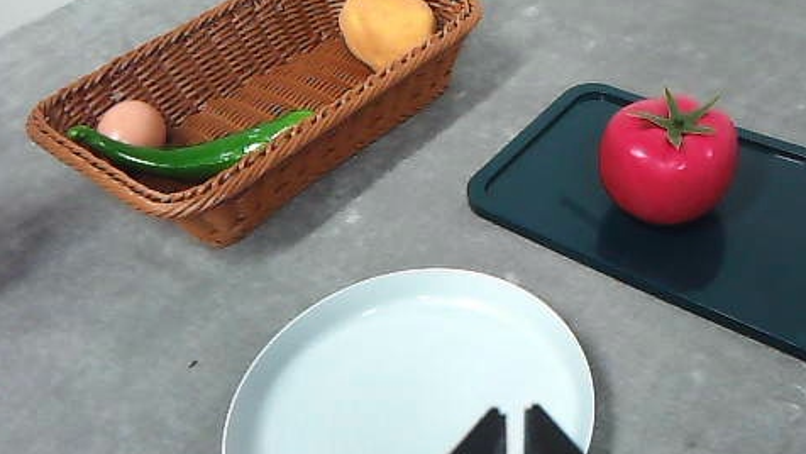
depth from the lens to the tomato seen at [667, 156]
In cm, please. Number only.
43.4
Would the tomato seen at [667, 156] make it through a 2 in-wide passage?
No.
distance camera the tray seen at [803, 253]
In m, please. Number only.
0.452
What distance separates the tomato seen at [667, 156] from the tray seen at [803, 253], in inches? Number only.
4.0
